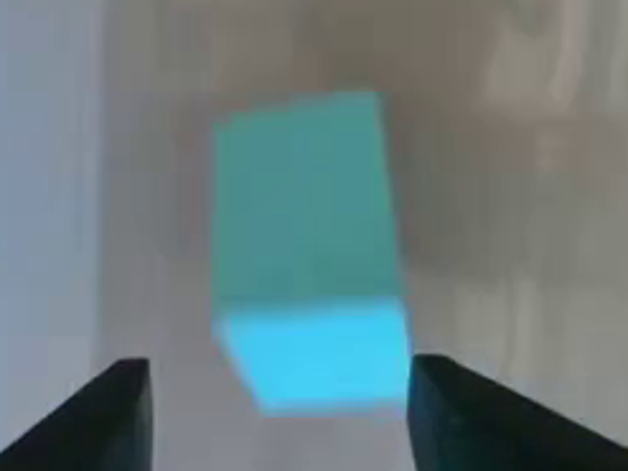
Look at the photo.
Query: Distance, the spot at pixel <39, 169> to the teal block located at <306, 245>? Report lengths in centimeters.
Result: 6.6 cm
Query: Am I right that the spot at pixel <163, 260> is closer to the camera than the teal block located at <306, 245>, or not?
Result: nope
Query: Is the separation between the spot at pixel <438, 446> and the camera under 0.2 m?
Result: yep
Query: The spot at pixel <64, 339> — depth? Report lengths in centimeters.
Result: 17.1 cm
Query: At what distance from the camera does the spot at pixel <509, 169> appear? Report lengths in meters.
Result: 0.157 m
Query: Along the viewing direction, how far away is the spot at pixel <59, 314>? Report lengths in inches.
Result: 6.7 in
